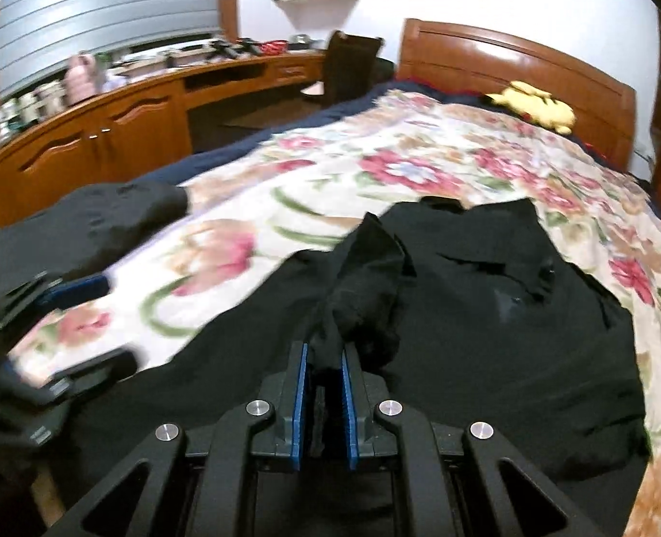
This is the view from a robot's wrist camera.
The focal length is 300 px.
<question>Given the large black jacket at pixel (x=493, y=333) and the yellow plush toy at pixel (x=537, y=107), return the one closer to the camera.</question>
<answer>the large black jacket</answer>
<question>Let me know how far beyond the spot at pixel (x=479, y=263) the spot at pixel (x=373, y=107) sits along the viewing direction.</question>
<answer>0.754 metres</answer>
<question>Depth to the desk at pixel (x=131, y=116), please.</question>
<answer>0.779 metres</answer>
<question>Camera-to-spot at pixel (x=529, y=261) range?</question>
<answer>0.334 metres</answer>
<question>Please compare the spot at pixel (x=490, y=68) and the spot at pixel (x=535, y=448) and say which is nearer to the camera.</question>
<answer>the spot at pixel (x=535, y=448)</answer>
